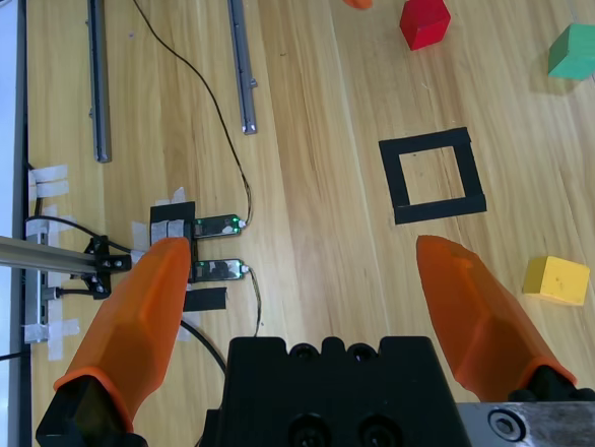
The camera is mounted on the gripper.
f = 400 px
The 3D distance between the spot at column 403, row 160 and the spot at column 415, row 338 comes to 40.8 cm.
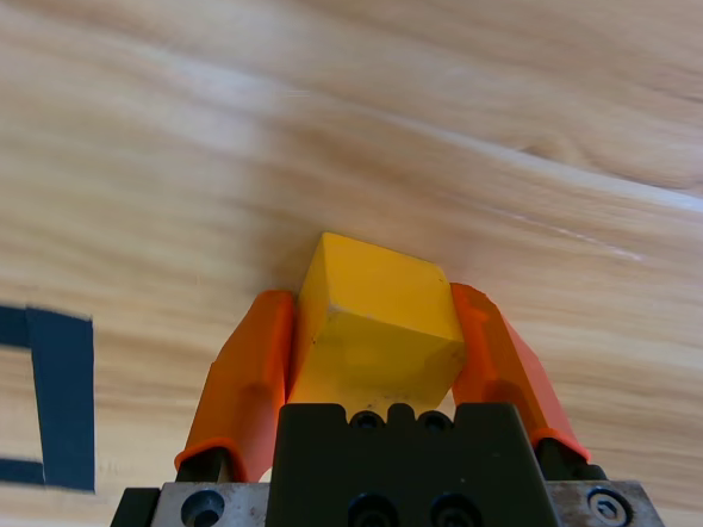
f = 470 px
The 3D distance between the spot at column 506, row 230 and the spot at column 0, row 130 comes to 13.9 cm.
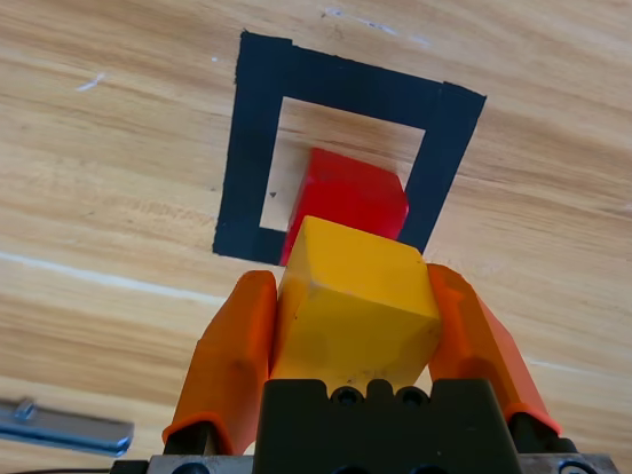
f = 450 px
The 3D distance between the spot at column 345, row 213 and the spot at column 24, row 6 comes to 14.7 cm.
